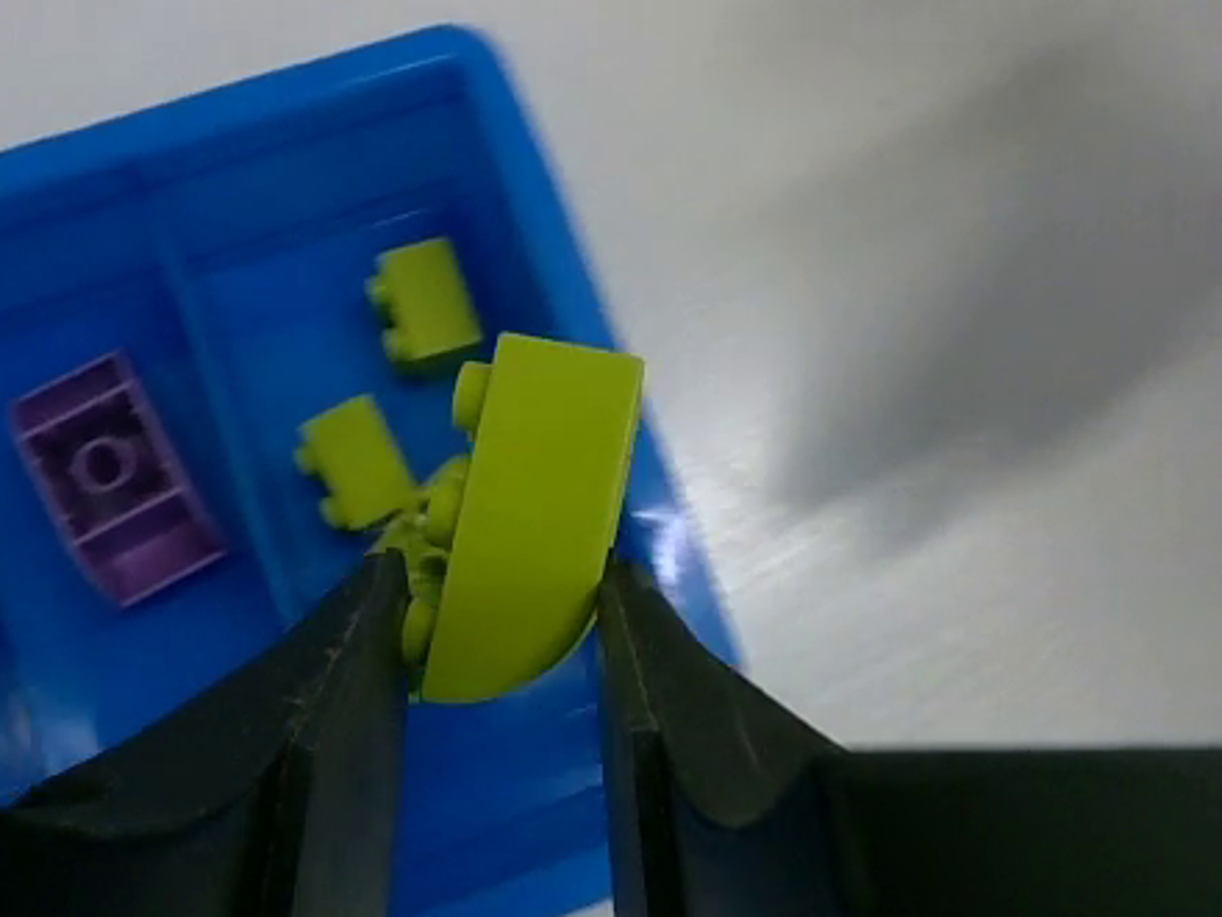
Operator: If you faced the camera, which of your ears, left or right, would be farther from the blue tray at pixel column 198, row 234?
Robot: left
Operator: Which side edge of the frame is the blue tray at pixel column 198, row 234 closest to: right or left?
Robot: left
